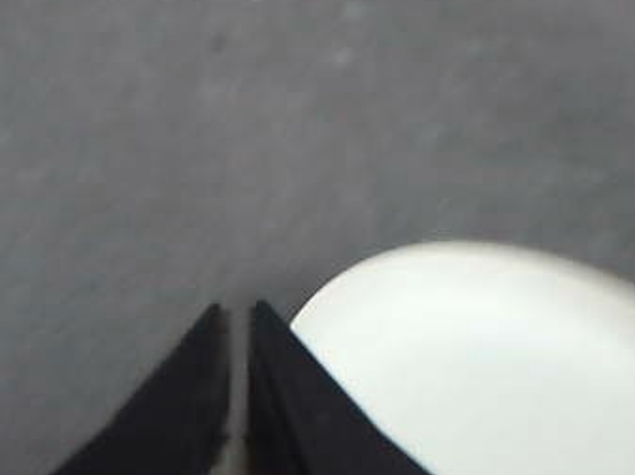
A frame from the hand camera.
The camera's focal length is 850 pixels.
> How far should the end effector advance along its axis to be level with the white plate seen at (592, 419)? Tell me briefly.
5.7 in or so.
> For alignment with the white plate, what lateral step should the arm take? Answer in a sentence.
I'd say 4.9 in right.
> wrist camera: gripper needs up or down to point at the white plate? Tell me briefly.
Down, as the camera sees it.
